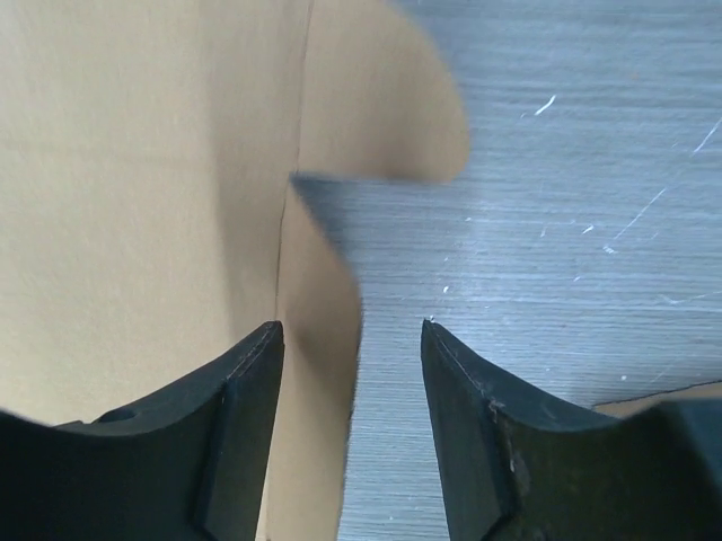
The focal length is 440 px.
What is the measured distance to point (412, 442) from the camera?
0.909ft

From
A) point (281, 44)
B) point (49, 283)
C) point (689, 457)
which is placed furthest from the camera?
point (49, 283)

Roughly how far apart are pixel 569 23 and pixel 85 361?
328 mm

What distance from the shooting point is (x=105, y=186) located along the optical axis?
0.241 metres

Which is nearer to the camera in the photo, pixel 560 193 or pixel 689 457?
pixel 689 457

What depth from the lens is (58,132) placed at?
23.5 centimetres

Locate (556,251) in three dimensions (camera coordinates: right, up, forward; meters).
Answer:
(0.115, 0.014, 0.251)

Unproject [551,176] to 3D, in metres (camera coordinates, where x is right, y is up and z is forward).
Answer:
(0.108, 0.055, 0.242)

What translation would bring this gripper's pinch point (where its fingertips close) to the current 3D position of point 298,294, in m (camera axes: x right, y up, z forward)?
(-0.029, 0.007, 0.095)

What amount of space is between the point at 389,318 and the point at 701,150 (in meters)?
0.194

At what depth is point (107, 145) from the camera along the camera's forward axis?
236 millimetres

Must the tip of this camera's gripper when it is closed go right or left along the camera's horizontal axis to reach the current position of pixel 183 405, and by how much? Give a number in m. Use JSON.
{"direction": "left", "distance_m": 0.029}

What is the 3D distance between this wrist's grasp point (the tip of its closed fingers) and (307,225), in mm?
110

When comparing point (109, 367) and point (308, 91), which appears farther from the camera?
point (109, 367)

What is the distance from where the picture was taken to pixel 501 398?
3.23 inches

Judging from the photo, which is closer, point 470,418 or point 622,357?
point 470,418

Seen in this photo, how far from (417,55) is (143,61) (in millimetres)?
142

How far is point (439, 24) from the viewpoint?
0.738 ft

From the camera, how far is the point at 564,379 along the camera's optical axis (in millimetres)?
269

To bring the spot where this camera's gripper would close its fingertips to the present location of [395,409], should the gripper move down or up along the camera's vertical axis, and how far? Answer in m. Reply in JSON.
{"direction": "down", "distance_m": 0.065}

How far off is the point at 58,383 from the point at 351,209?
0.673 feet

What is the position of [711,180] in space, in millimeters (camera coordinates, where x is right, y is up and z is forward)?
(198, 53, 244)

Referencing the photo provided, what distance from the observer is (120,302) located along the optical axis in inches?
10.06

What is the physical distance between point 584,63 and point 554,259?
10.5 cm

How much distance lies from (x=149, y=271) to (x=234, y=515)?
0.192m

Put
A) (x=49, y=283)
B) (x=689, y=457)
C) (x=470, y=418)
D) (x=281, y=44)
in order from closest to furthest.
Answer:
(x=689, y=457)
(x=470, y=418)
(x=281, y=44)
(x=49, y=283)

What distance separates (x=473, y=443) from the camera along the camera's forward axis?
0.276 feet
